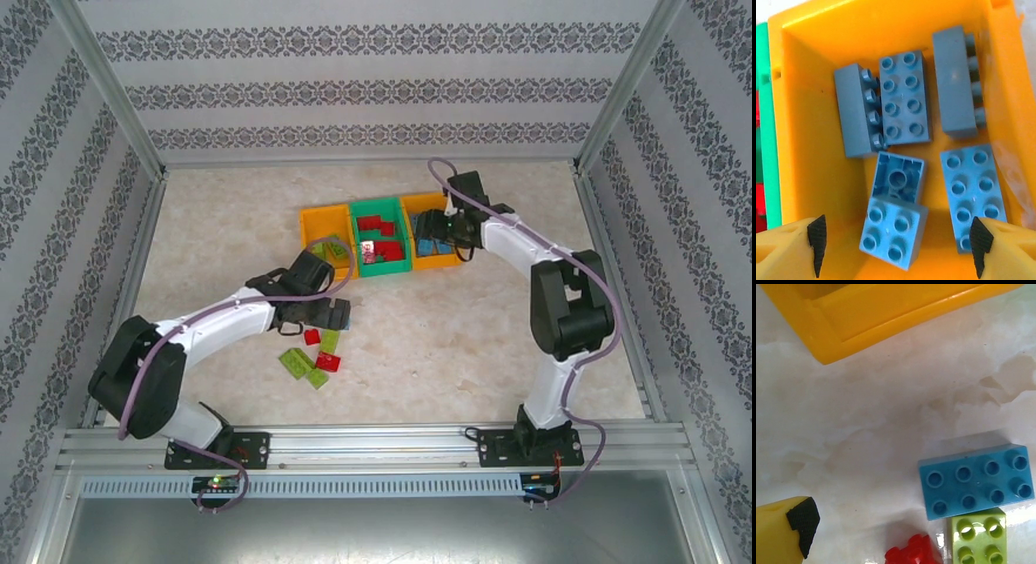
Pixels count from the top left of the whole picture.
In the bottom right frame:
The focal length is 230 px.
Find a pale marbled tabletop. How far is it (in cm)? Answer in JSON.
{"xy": [890, 418], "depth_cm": 14.4}
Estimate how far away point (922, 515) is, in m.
0.147
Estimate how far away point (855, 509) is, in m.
0.143
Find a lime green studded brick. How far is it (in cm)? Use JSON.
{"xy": [978, 537], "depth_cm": 13.0}
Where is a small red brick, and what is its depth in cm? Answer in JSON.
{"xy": [913, 553], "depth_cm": 12.5}
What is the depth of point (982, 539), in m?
0.130
